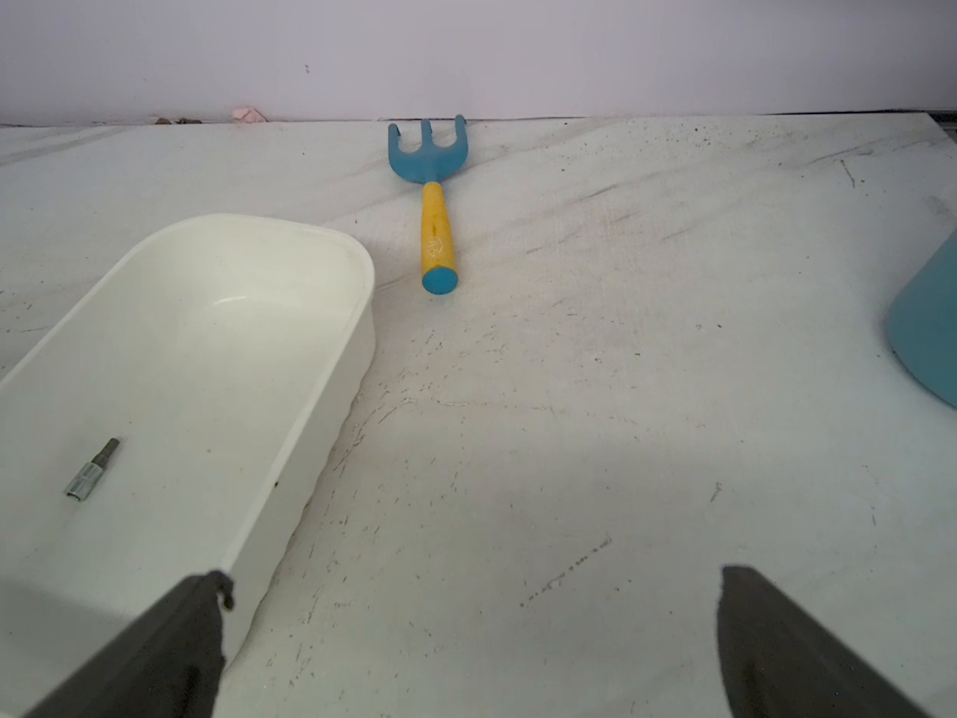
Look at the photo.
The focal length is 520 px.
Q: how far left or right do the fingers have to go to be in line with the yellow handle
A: 20 mm left
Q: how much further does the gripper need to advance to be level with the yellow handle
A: Approx. 273 mm
